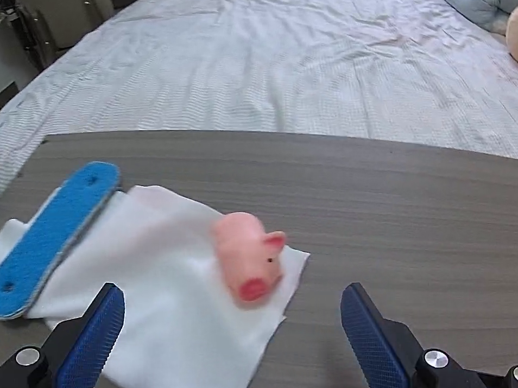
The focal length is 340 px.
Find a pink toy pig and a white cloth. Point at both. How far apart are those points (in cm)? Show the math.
Pink toy pig: at (250, 263), depth ≈ 15.3 cm
White cloth: at (177, 328), depth ≈ 16.3 cm
Offset across the image ≈ 5.2 cm
Depth offset = 16.3 - 15.3 = 1.0 cm
Straight-line distance = sqrt(offset across the image^2 + depth offset^2) = sqrt(5.2^2 + 1.0^2) = 5.3 cm
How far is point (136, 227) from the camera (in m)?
0.19
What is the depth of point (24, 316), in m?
0.17
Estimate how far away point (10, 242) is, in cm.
20.9
